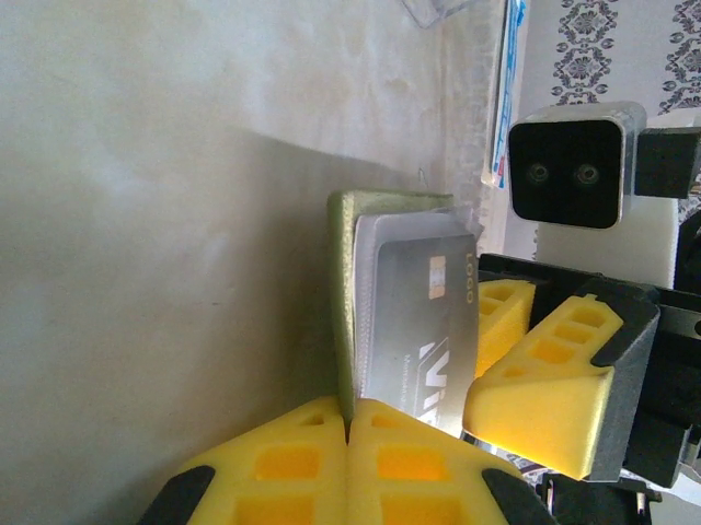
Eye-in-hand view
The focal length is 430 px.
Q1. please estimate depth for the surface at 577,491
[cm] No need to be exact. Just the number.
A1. 34

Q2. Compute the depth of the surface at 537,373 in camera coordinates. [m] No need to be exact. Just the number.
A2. 0.12

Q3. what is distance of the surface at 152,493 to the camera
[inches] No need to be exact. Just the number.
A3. 3

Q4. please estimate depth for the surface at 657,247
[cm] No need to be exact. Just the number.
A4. 16

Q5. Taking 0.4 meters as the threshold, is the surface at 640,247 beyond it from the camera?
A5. Nope.

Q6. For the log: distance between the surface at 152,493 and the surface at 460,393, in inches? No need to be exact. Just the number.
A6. 4

